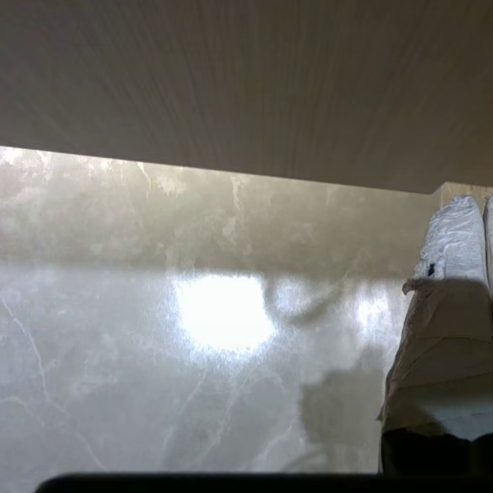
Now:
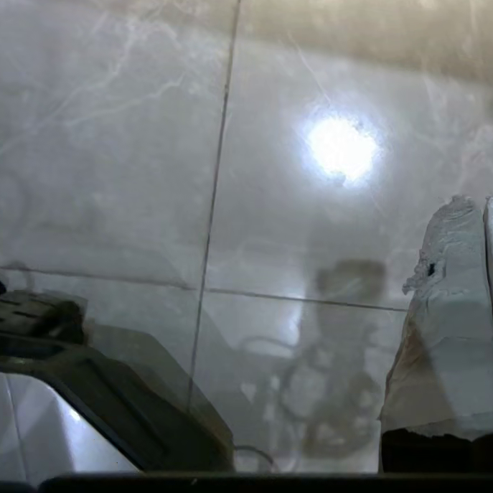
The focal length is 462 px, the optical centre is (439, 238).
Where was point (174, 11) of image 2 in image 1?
out of view
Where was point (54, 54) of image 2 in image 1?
out of view
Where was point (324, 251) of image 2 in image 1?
out of view
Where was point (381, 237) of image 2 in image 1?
out of view
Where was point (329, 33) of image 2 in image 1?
[26, 237]
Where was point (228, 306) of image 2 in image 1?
out of view
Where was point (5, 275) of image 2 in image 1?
out of view
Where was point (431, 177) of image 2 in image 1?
[184, 405]
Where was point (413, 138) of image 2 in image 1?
[156, 356]
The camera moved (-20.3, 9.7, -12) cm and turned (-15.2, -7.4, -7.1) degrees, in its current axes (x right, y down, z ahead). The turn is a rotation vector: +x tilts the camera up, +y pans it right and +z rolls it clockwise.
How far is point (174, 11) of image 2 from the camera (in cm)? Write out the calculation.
Match in image 1: out of view, so can't triangulate
Estimated depth ≈ 57.5 cm
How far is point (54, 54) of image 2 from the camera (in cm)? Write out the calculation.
Match in image 1: out of view, so can't triangulate
Estimated depth ≈ 55.1 cm
